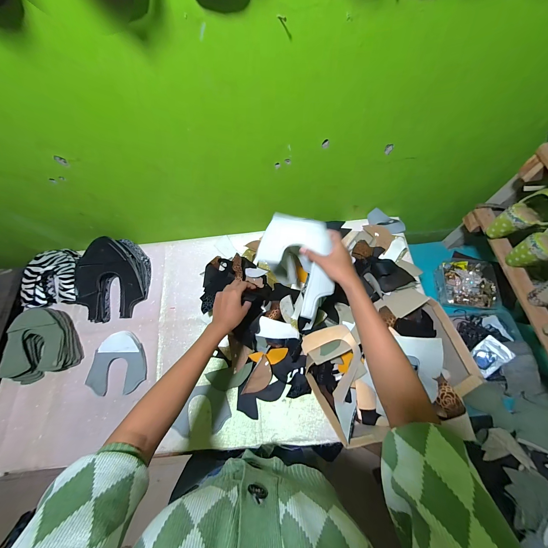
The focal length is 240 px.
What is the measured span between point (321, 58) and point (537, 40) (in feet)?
1.175

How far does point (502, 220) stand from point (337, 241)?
430 millimetres

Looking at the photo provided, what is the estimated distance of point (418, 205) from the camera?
29.78 inches

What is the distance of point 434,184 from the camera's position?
2.196ft

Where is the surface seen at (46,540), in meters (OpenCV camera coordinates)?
(-0.185, 0.216, 0.193)

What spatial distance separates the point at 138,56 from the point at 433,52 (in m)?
0.461

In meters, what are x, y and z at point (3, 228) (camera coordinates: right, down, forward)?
(-1.005, -0.169, 0.892)

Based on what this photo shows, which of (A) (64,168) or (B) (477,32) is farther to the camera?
(A) (64,168)

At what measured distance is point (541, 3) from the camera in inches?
13.48

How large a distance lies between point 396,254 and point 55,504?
790 mm

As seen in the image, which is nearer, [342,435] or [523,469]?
[342,435]

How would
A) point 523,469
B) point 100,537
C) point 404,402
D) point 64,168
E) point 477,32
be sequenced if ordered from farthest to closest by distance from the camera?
point 523,469
point 64,168
point 477,32
point 404,402
point 100,537

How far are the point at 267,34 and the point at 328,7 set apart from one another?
3.42 inches

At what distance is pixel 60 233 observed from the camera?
76.8 centimetres

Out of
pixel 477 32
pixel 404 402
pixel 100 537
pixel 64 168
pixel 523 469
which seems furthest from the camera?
pixel 523 469

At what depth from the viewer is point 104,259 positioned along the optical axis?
725 millimetres

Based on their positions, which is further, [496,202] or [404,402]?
[496,202]

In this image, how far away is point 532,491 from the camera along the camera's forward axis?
1.913 ft

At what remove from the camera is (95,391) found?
638mm

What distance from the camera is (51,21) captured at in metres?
0.316

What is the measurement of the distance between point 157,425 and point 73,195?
0.614m

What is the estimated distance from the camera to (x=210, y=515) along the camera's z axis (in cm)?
22.5

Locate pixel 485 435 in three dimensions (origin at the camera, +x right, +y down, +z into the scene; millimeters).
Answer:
(565, 432, 630)
